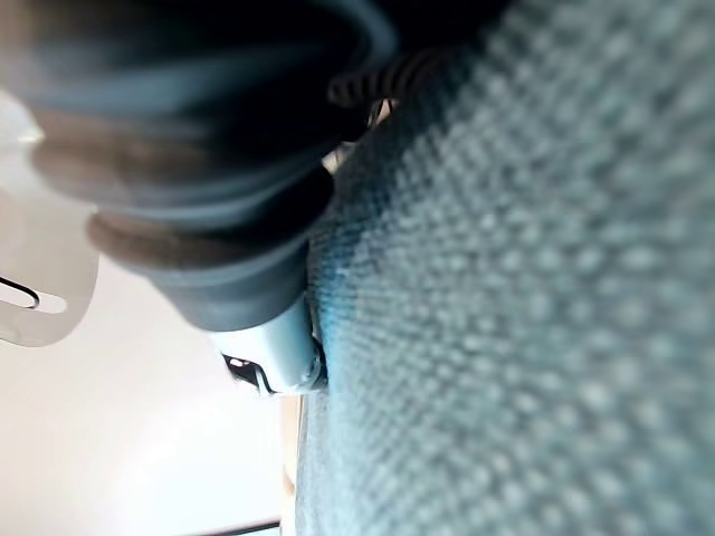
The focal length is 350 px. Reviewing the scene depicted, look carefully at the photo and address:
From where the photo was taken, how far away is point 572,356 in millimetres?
48

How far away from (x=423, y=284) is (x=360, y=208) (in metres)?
0.026

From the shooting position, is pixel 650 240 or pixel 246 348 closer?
pixel 650 240

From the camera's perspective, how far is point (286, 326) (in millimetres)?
92

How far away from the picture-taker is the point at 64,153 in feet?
0.179

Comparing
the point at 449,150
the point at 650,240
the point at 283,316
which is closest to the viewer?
the point at 650,240

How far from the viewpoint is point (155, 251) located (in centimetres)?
6.3

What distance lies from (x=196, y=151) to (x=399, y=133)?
0.043m

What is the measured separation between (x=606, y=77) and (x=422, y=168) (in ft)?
0.102

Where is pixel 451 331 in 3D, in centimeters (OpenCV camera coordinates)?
(2.1, 0.9, 6.6)

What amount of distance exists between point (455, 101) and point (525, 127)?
15mm

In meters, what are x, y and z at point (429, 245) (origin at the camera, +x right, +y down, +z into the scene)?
(0.017, -0.008, 0.070)

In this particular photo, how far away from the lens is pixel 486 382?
2.39 inches

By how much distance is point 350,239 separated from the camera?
0.291 ft

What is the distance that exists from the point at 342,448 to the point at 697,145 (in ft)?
0.300

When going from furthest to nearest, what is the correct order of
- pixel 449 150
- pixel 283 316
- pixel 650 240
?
pixel 283 316 > pixel 449 150 > pixel 650 240

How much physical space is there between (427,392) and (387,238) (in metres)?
0.034

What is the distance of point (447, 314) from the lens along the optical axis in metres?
0.067

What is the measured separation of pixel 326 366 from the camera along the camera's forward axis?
0.104 metres

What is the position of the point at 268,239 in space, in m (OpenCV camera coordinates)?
(-0.013, -0.008, 0.064)

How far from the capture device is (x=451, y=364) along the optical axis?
0.066 metres

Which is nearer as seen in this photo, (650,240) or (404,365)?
(650,240)
